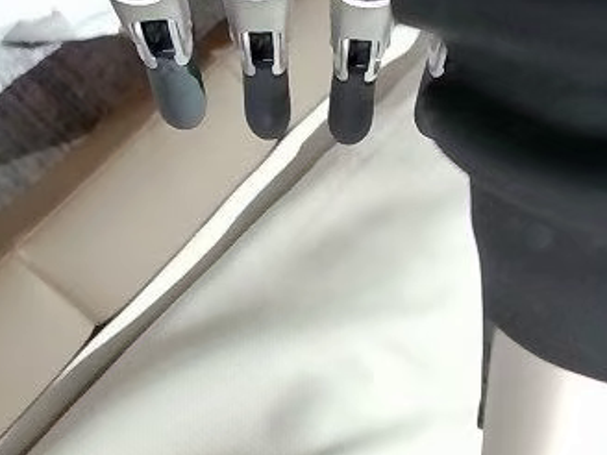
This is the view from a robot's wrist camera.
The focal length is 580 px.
please estimate depth for the surface at 121,0
Tell me briefly.
Depth: 13.1 centimetres.
As seen in the photo, which lies farther from the camera: the surface at 587,134 or the surface at 306,372? Tell me briefly.
The surface at 306,372 is further.
how far apart the surface at 160,367 and the surface at 121,0
Tell me briefly.
Just about 28.9 centimetres.
How much extra distance from the camera does the surface at 160,367 have compared with the surface at 596,269? Tell me briefly.
Approximately 31.6 centimetres.
